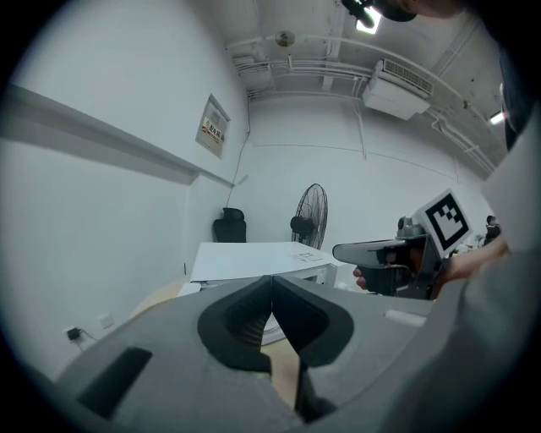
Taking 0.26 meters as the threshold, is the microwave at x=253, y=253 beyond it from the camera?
Yes
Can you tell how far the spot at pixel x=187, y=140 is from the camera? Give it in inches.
32.1 inches
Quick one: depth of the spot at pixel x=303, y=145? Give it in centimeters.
166.4 centimeters
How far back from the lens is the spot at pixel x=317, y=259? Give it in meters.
0.378 meters
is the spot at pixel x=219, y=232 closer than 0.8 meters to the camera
No
